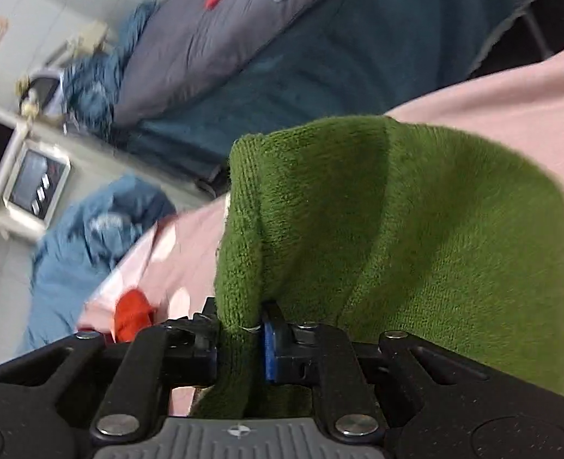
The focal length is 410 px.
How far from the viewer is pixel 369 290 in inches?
5.46

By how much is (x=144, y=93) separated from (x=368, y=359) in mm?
1396

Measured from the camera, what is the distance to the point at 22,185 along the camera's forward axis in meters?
1.082

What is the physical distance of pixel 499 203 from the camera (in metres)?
0.161

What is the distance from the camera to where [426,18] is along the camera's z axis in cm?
61.1

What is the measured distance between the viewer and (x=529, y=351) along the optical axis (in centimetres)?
14.5

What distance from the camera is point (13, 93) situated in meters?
1.794

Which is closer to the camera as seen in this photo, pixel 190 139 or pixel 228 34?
pixel 228 34

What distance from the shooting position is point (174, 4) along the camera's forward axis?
1443 millimetres

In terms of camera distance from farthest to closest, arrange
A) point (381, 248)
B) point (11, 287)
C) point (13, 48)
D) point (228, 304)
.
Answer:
point (13, 48)
point (11, 287)
point (381, 248)
point (228, 304)

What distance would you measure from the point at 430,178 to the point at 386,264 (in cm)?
3.6

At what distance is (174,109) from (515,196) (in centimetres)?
126.8

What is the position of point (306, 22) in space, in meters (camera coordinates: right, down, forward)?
(0.052, -0.386, 0.692)

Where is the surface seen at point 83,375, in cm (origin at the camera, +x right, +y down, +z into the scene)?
(-3.9, 3.0, 7.1)

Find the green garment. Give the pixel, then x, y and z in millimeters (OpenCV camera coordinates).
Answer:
(402, 233), at (43, 2, 141)

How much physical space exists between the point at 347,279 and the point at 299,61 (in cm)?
79.9

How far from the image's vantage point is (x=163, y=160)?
5.240 feet

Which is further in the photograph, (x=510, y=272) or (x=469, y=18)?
(x=469, y=18)
